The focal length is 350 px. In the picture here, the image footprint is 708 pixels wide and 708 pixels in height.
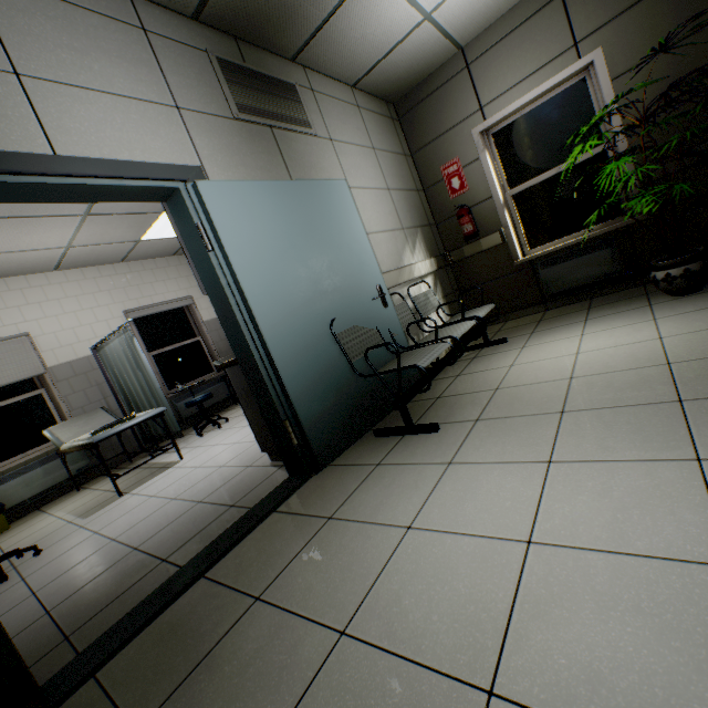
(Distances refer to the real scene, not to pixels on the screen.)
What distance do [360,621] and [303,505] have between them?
98 centimetres

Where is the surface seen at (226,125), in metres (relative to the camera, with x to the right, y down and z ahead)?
(-0.93, -1.66, 2.57)

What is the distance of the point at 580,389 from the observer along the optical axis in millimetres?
2166

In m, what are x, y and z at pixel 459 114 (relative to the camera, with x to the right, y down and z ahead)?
(1.31, -2.98, 4.41)

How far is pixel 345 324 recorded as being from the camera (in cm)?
283

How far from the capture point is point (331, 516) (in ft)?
6.21

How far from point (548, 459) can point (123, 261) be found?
7368 millimetres

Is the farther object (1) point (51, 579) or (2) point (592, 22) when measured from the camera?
(2) point (592, 22)

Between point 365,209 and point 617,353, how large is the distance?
2620 millimetres

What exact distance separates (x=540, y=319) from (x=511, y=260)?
895 mm

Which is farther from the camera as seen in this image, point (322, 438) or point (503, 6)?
point (503, 6)

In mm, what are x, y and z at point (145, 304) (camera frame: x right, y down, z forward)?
(-3932, -928, 6676)

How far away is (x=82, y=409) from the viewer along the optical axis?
5.63 metres

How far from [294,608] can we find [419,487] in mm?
791

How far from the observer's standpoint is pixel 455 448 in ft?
6.79

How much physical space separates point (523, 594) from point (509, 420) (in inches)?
47.2

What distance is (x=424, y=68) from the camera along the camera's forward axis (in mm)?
4238

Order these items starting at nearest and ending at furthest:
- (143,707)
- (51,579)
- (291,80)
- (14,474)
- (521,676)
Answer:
(521,676) → (143,707) → (51,579) → (291,80) → (14,474)

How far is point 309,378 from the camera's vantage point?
249 centimetres

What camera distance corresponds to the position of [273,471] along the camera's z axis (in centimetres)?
284

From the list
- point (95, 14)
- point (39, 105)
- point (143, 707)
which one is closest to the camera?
point (143, 707)

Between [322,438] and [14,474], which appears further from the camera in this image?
[14,474]

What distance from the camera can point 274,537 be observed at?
191 cm
